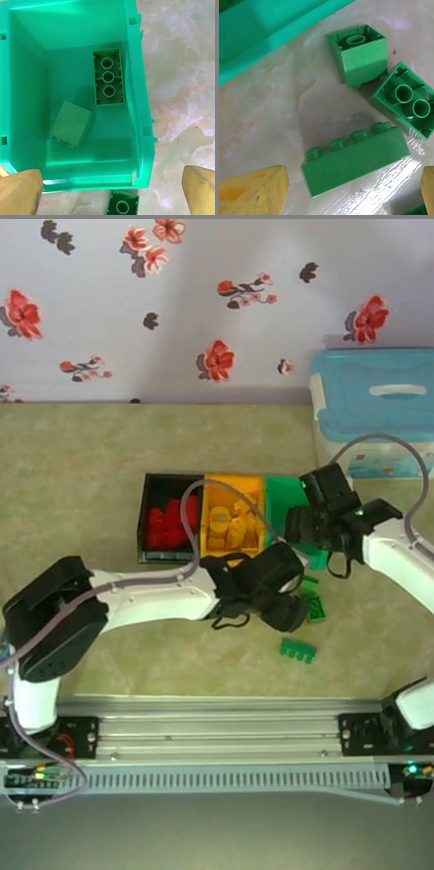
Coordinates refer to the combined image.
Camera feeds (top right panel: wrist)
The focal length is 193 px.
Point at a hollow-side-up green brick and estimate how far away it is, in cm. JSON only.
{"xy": [411, 101], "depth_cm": 13.7}
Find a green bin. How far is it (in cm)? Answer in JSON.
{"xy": [259, 25], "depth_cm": 10.4}
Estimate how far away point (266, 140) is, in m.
0.135
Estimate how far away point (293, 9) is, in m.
0.110
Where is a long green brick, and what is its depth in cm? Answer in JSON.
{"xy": [354, 159], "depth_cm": 11.4}
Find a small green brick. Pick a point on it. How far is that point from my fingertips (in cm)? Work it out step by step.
Where the fingertips would meet: at (354, 163), depth ≈ 9.5 cm
Small green brick: at (359, 54), depth ≈ 12.3 cm
Forward = object depth - fingertip depth = 12.3 - 9.5 = 2.8 cm
Right of the fingertips ≈ 0.4 cm
Down from the fingertips ≈ -6.1 cm
Distance = sqrt(forward^2 + right^2 + down^2) = sqrt(2.8^2 + 0.4^2 + (-6.1)^2) = 6.7 cm
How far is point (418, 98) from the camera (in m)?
0.145
